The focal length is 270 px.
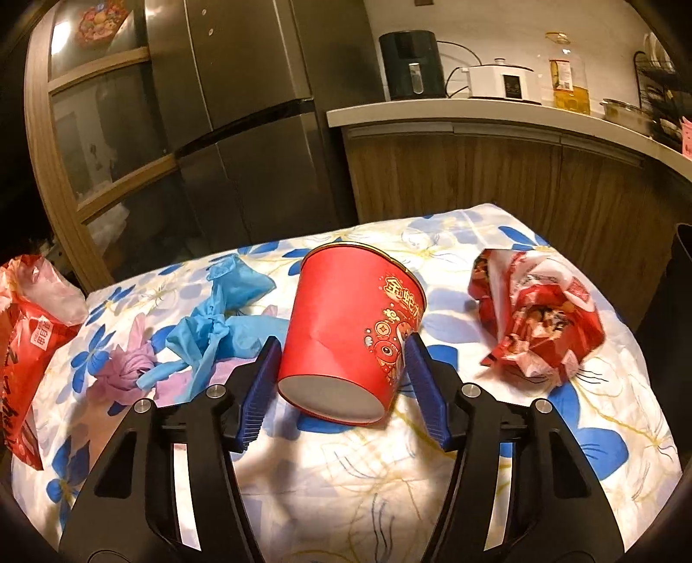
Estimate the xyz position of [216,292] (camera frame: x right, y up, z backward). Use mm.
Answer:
(-92, -12, -177)

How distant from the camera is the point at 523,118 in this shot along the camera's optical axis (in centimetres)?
42.2

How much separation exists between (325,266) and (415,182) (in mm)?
639

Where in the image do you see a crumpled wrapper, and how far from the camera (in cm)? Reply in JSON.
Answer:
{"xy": [540, 321], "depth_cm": 11.9}

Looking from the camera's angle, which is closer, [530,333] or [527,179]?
[530,333]

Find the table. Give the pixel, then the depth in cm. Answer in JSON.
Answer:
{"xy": [346, 497], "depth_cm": 9.1}

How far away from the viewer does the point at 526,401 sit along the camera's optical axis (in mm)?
114

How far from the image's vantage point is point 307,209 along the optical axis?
2.451ft

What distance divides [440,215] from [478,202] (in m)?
0.40

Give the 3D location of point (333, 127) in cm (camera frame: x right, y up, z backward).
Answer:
(-2.8, 43.1, -68.6)

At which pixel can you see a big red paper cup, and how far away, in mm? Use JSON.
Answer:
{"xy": [350, 329], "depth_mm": 111}

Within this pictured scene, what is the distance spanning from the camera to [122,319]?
24.9 centimetres

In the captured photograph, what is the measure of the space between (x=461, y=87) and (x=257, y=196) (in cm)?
89.5

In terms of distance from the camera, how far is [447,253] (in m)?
0.26

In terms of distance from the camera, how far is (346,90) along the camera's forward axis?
2.366 feet

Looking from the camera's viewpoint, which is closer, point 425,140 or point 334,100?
point 425,140

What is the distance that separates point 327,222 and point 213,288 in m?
0.59

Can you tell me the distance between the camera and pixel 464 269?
9.28 inches

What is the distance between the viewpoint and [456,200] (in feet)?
2.16

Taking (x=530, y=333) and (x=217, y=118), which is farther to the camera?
(x=217, y=118)

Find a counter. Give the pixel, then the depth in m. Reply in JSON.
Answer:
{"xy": [497, 119], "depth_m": 0.459}
